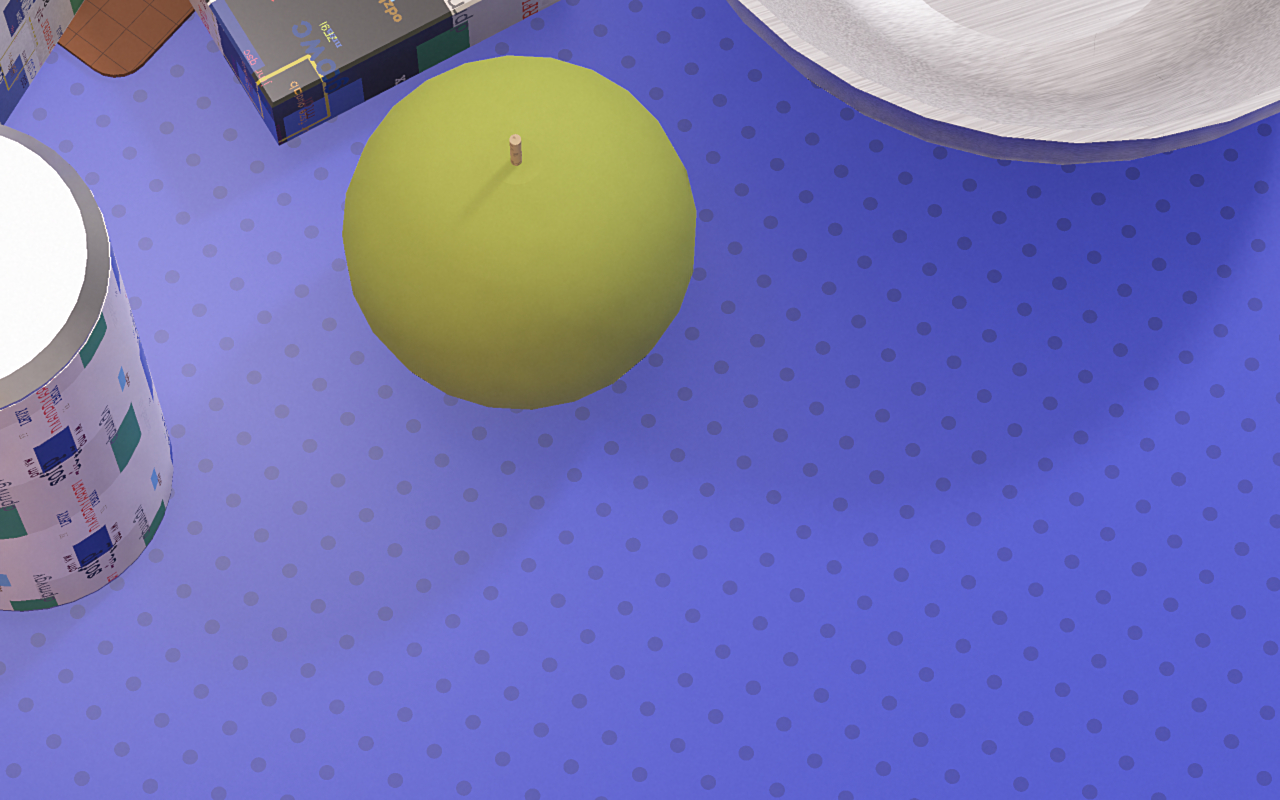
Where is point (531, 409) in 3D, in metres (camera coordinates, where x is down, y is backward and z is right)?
(0.002, -0.801, -0.024)

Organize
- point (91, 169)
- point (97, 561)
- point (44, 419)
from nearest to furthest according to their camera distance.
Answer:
point (44, 419) → point (97, 561) → point (91, 169)

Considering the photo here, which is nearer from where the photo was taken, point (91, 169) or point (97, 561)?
point (97, 561)

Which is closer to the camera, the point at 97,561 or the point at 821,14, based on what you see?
the point at 97,561

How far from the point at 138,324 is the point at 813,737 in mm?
184

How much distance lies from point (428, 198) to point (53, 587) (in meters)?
0.12

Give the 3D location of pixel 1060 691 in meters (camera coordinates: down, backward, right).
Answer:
(0.065, -0.801, 0.094)

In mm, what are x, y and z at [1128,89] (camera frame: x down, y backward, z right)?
(-73, -847, 116)

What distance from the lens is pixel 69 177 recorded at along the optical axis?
0.71 m

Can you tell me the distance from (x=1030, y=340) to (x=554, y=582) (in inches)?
4.94

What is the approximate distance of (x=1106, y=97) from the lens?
0.84 metres

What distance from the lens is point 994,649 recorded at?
80.4 cm

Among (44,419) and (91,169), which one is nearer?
(44,419)

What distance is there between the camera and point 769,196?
84.6cm

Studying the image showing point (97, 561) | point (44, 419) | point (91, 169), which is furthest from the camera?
point (91, 169)

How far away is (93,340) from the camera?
2.321 ft

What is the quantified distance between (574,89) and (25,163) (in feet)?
0.43

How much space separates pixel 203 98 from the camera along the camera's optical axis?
85.5cm

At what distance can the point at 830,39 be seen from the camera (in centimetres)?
84.2

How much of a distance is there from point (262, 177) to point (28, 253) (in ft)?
0.48

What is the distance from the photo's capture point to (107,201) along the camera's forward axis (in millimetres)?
844

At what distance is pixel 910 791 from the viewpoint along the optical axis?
79.2 centimetres

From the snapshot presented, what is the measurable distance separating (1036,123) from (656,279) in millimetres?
112
